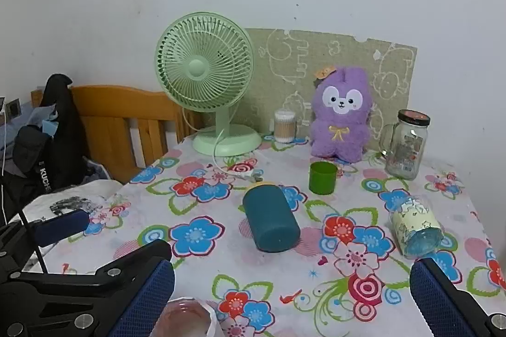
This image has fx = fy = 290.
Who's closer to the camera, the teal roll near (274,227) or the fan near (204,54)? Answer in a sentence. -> Of the teal roll near (274,227) and the fan near (204,54), the one in front from the camera's view is the teal roll.
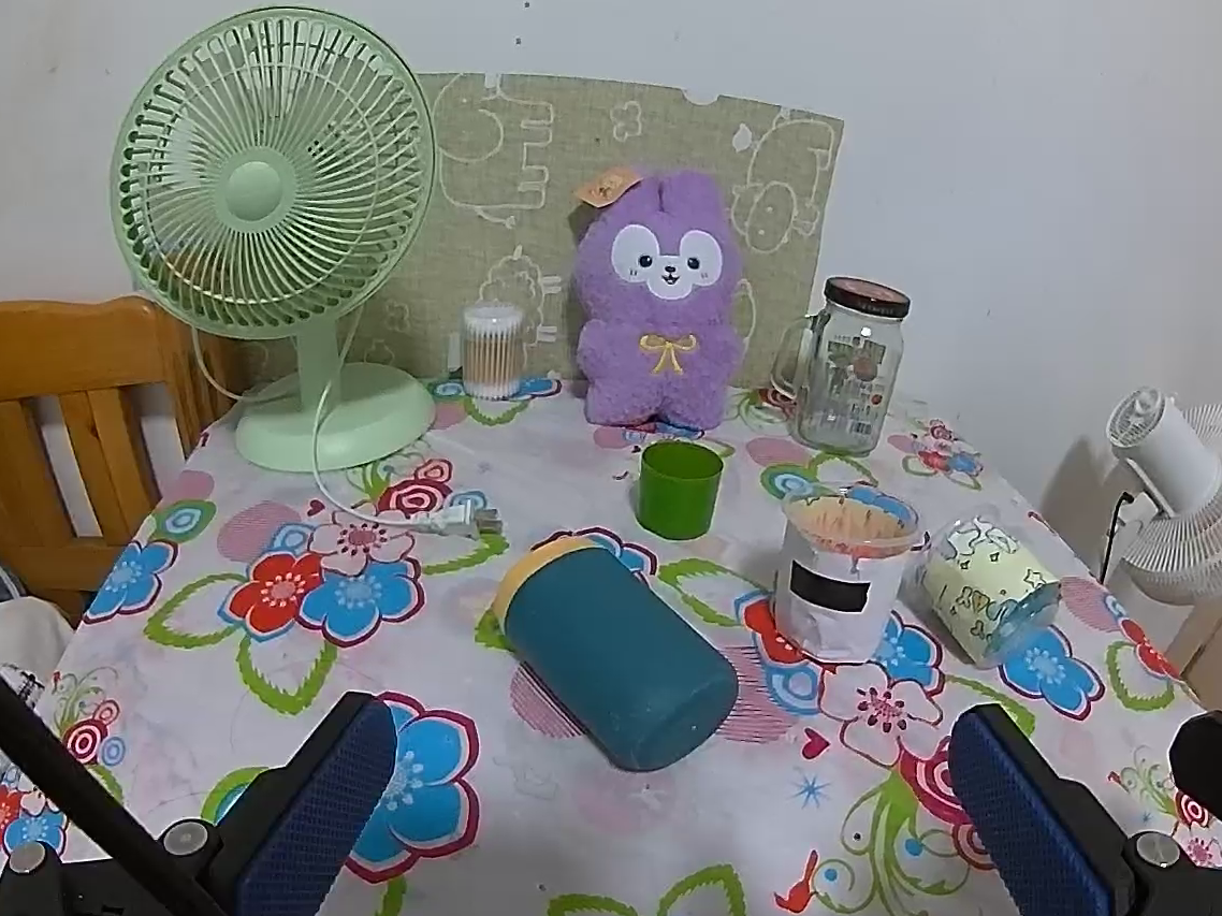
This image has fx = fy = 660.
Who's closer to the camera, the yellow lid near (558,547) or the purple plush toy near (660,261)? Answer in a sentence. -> Of the yellow lid near (558,547) and the purple plush toy near (660,261), the one in front from the camera's view is the yellow lid.
